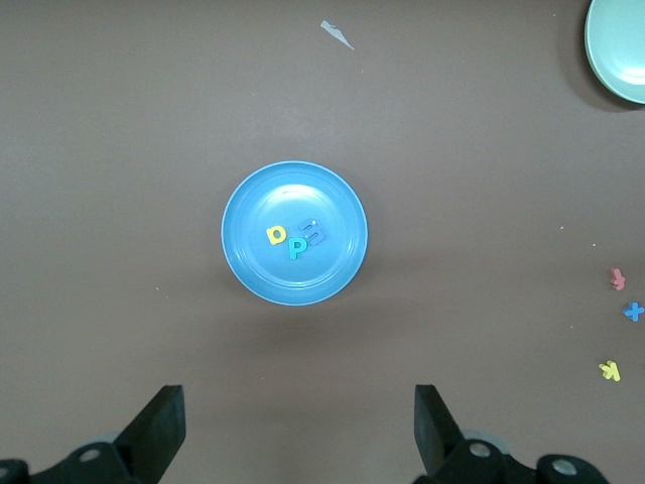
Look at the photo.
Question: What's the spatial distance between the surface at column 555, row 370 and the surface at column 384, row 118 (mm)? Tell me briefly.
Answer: About 464 mm, straight-line.

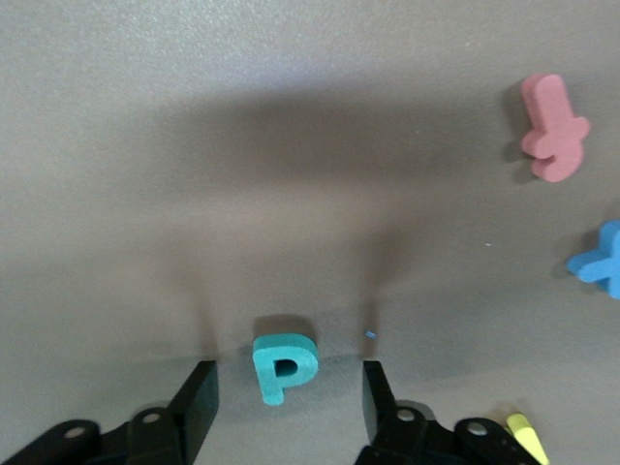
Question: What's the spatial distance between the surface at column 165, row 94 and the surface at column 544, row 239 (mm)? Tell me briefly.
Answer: About 142 mm, straight-line.

